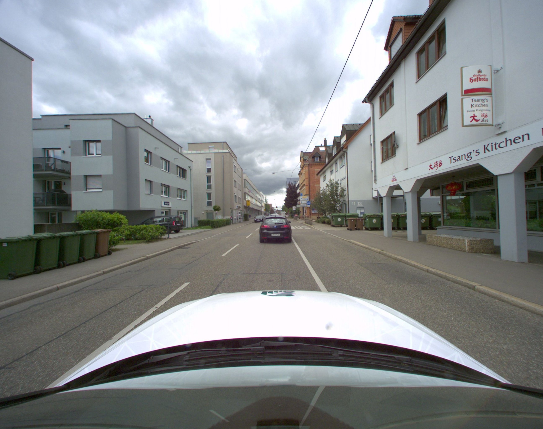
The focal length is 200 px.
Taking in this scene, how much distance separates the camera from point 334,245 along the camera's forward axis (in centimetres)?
964

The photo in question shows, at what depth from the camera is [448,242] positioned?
773 centimetres

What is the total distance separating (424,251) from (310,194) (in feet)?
113

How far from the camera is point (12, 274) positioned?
5241 millimetres

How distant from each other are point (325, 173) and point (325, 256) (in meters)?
27.0

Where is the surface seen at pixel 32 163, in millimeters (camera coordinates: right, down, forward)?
(-11973, -2433, 10018)

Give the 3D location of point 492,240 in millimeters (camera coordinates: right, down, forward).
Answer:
(7289, 898, 6814)

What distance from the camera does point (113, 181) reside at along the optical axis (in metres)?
16.4

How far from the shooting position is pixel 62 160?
17016 mm

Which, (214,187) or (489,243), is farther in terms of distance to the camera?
(214,187)

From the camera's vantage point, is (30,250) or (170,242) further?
(170,242)

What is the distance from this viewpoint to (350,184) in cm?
2198

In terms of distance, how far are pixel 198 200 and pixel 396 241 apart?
30112 millimetres

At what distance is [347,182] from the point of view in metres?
22.5

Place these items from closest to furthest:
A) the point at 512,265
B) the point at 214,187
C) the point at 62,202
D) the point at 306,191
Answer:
the point at 512,265, the point at 62,202, the point at 214,187, the point at 306,191

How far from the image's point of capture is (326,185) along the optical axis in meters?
29.5

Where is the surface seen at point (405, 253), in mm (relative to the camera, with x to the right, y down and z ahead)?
(4490, 1385, 7026)

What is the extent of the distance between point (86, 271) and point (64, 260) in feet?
4.25

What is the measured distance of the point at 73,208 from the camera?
17.8 m

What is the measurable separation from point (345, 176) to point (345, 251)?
55.6 feet

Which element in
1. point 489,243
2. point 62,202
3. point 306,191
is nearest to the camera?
point 489,243

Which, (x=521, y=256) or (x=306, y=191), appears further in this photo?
(x=306, y=191)

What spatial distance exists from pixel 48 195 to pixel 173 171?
408 inches
